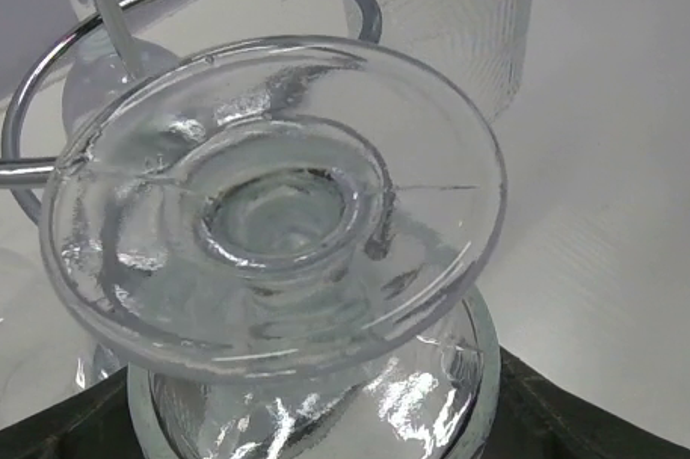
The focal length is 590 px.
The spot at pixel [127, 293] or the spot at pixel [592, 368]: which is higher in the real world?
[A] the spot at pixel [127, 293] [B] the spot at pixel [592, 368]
A
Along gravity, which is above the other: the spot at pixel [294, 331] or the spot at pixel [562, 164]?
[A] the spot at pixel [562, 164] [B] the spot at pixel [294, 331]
B
